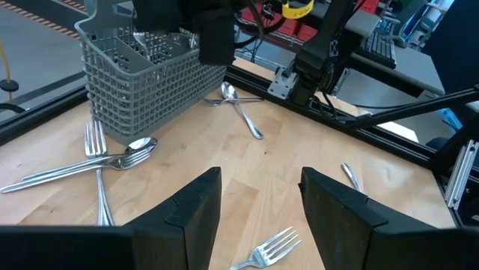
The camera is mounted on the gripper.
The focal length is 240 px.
If you pull the basket near (144, 88) toward the centre of the photo, on which side of it are you, right or left? Right.
Assuming x increases rightward, does the basket near (144, 88) have a smaller x-coordinate than the image's centre pixel? Yes.
